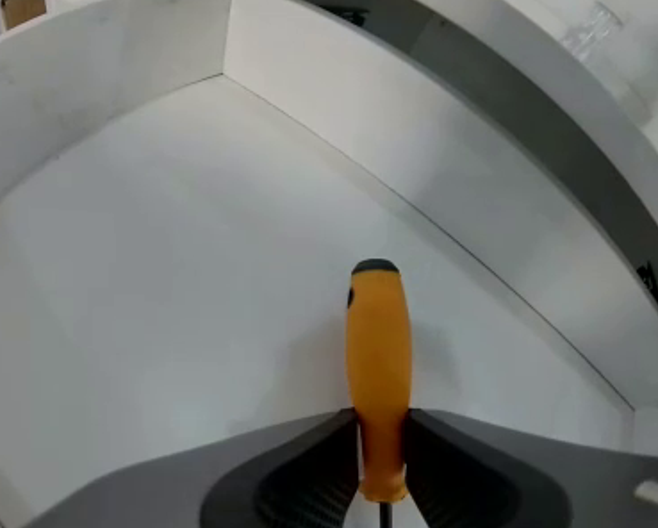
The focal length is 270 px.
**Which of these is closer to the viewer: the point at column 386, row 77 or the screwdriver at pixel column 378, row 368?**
The screwdriver at pixel column 378, row 368 is nearer.

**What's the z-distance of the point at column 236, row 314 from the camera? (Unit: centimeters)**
Close to 12.3 centimeters.

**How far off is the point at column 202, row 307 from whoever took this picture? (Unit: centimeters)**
12.1 centimeters, roughly.

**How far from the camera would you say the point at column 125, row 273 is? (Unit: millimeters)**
Close to 118 millimeters.

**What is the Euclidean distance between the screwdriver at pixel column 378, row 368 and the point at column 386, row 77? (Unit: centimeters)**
Approximately 16.0 centimeters.

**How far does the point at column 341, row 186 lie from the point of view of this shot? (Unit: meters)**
That's 0.181 meters.

